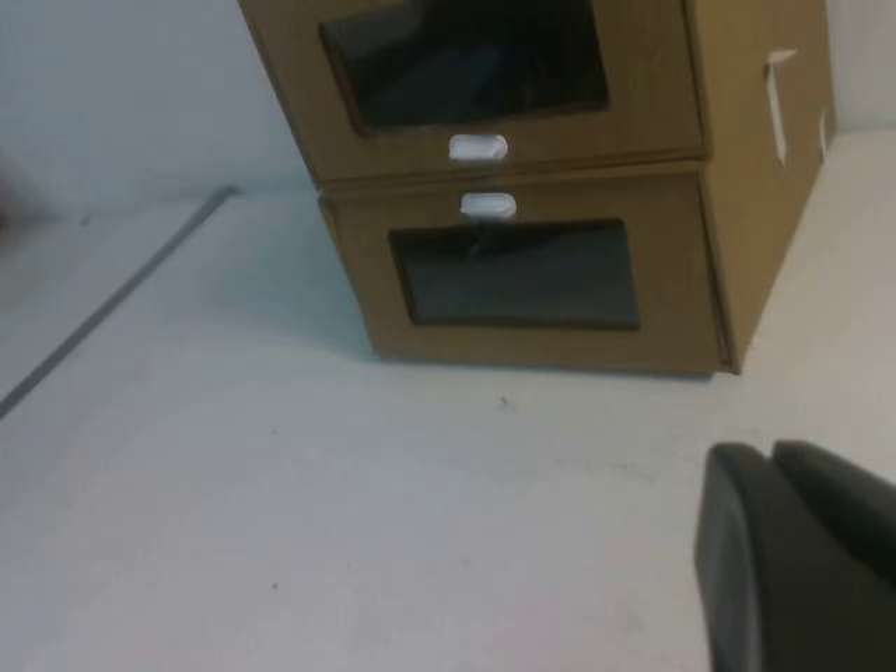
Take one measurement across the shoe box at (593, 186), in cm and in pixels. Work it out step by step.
Actual span ≈ 36.5 cm
Endpoints: (317, 186), (812, 186)
Span in the image = 812 - 317 = 495 px
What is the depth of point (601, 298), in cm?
51.3
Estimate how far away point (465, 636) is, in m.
0.412
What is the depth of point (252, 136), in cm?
101.5
